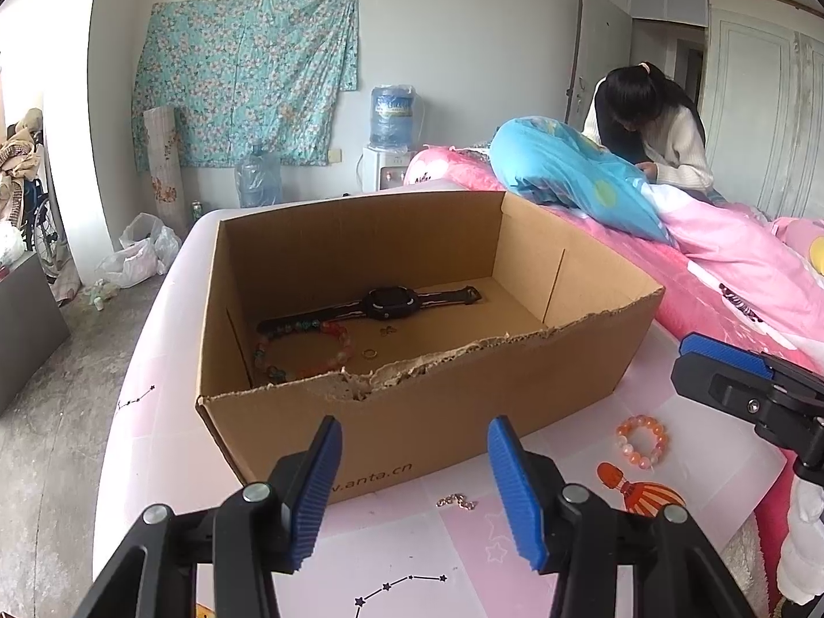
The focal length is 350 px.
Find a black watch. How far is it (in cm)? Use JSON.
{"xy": [392, 302], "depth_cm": 34.3}
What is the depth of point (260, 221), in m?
0.279
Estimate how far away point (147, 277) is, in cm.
128.6
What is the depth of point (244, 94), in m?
1.471
